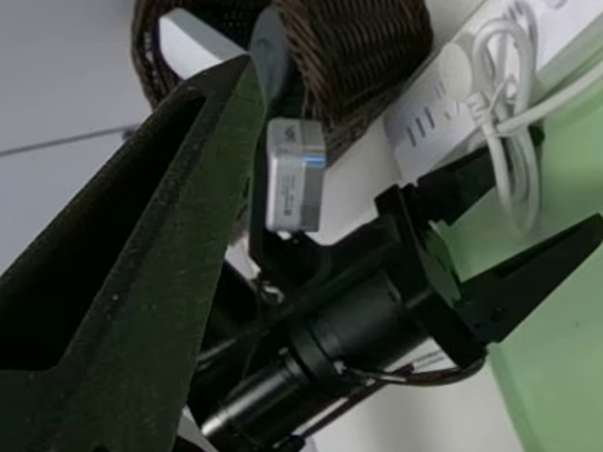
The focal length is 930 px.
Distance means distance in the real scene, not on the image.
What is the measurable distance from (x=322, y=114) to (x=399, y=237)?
0.104 meters

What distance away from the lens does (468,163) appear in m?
0.489

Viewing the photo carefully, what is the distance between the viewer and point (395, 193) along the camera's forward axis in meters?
0.476

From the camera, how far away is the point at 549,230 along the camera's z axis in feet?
1.655

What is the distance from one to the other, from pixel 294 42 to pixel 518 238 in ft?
0.560

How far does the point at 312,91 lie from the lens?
0.505 metres

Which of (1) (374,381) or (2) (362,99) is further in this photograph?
(2) (362,99)

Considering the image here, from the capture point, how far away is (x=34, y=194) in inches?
38.15

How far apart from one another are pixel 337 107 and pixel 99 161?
523mm

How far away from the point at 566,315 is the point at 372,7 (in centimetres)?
21.1

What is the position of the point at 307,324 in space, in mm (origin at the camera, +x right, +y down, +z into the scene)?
(5, 45, 446)

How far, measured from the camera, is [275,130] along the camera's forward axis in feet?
1.398

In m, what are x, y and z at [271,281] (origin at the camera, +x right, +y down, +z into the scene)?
(-0.012, 0.026, 0.458)

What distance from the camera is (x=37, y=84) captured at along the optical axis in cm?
84.2

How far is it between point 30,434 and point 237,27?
69.6cm

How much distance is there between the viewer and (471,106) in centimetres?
46.7

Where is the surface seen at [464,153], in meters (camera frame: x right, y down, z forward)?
(0.090, -0.040, 0.511)

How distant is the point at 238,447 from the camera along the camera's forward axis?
47.4 cm

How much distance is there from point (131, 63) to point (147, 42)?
10.4cm
